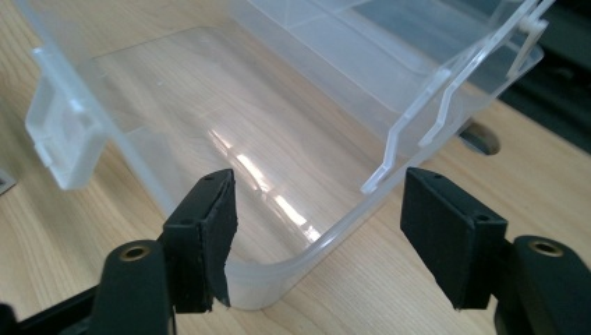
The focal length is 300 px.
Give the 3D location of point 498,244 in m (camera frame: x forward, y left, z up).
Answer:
(0.067, -0.046, -0.017)

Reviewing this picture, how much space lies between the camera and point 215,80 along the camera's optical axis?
0.322 metres

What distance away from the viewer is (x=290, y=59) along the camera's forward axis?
36.0cm

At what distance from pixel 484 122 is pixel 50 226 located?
423 millimetres

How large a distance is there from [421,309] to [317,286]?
0.078 metres

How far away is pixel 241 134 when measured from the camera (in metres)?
0.284

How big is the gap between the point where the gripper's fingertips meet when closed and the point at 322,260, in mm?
133

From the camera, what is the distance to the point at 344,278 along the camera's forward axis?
22.3cm

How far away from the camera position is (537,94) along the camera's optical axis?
1.612m

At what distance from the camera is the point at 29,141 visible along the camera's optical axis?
0.248 meters

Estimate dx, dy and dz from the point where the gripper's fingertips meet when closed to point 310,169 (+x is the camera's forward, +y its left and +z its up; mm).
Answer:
(160, -5, 4)

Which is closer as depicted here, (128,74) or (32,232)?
(32,232)

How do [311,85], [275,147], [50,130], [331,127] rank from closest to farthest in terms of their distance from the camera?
[50,130] < [275,147] < [331,127] < [311,85]

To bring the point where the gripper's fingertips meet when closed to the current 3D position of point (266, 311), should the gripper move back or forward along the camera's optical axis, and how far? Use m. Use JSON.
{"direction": "forward", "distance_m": 0.090}

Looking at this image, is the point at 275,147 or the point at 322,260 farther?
the point at 275,147

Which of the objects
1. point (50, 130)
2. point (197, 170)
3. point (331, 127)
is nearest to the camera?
point (50, 130)

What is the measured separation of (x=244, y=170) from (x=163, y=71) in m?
0.152

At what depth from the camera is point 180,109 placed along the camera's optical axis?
29.1cm

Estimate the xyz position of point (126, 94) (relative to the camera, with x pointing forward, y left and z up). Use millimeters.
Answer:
(293, 164, 71)

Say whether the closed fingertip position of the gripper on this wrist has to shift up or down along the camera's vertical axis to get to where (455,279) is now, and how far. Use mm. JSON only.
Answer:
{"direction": "down", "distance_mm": 21}

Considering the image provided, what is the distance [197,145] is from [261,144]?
0.187 feet

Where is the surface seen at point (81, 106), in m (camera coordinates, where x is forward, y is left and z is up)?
(0.176, 0.125, 0.035)

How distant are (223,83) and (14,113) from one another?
0.601ft

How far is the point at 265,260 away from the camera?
22.1 cm

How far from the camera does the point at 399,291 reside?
0.730 ft

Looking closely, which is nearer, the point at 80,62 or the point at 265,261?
the point at 265,261

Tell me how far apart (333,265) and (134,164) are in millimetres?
177
